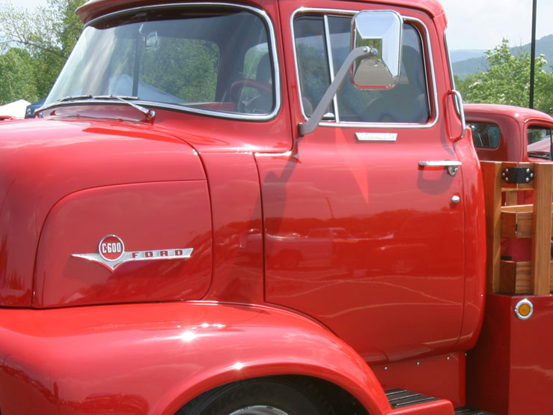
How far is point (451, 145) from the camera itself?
441 cm

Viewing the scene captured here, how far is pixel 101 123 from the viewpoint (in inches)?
162

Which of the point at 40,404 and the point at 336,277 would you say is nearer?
the point at 40,404

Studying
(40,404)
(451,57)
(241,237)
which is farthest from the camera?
(451,57)

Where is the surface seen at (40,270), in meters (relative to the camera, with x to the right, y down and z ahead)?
(-0.80, 0.22, 3.41)

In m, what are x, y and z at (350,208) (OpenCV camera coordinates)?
(0.30, 0.00, 4.03)

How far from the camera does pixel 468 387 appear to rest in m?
4.64

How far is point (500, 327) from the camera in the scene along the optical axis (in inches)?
176

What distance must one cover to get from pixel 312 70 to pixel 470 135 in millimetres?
911

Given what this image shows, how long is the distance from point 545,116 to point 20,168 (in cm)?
751

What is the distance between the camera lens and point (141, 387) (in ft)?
10.7

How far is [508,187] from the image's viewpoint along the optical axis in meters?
4.68

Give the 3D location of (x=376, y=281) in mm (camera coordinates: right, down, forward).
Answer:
(421, 308, 4100)

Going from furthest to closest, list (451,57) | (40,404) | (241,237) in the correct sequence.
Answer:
(451,57) > (241,237) > (40,404)

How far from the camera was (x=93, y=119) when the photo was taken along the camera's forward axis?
14.0 feet

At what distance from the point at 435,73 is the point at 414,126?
0.30 meters

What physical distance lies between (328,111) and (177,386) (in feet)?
4.65

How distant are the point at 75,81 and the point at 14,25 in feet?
187

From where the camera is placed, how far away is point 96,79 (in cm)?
447

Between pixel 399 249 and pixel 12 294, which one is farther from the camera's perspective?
pixel 399 249

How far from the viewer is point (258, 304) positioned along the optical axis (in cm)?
381

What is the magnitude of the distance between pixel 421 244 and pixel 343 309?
18.7 inches

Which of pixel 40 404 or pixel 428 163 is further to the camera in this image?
pixel 428 163
